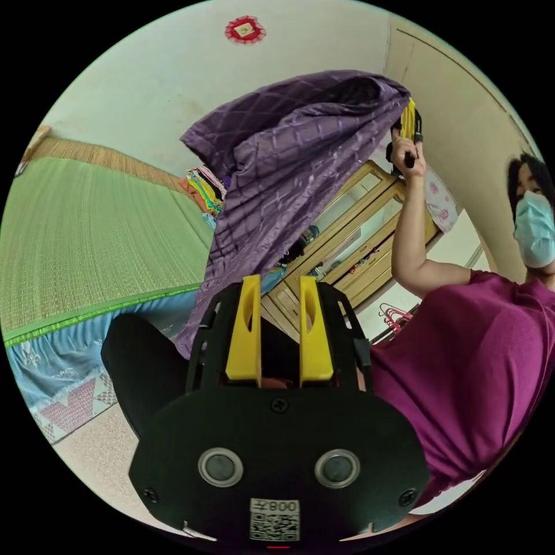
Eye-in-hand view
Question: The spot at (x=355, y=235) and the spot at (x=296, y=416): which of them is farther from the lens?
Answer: the spot at (x=355, y=235)

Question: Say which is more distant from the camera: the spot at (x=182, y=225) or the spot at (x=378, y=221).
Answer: the spot at (x=378, y=221)

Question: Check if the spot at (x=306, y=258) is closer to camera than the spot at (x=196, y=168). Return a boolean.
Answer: false

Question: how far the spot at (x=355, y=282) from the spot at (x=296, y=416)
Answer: approx. 2.70 m

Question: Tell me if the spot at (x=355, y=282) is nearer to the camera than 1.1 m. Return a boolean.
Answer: false

